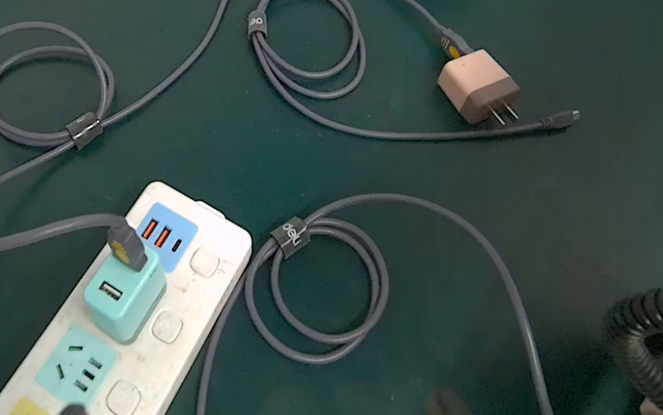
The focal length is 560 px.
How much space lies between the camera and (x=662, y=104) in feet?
1.635

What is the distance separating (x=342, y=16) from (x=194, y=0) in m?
0.133

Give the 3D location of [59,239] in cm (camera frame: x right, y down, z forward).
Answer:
(-18.5, 2.1, 35.6)

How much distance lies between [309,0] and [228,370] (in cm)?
31.0

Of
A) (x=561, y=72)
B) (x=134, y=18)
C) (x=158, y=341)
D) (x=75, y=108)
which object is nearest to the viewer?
(x=158, y=341)

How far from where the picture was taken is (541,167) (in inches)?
17.70

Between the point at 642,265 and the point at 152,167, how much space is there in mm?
343

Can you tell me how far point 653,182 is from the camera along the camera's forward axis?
460 millimetres

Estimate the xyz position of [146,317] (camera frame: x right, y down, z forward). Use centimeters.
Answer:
(-10.6, 5.7, 31.0)

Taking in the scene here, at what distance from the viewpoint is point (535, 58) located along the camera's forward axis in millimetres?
502

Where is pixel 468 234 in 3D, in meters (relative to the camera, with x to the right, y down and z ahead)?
(0.090, 0.014, 0.414)

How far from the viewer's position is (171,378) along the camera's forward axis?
0.308 m

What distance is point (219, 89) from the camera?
1.423 ft

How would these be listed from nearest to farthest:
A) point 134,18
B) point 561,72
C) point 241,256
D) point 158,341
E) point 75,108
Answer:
point 158,341, point 241,256, point 75,108, point 134,18, point 561,72

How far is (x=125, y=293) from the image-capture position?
278mm

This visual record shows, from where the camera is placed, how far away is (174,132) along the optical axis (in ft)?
1.338

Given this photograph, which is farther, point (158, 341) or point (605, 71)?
point (605, 71)

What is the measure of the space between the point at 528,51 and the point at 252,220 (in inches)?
11.18

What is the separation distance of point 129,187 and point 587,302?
1.029 feet

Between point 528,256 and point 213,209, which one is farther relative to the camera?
point 528,256

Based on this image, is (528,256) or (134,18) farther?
(134,18)

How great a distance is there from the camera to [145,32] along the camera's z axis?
0.446m

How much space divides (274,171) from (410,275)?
0.376 feet
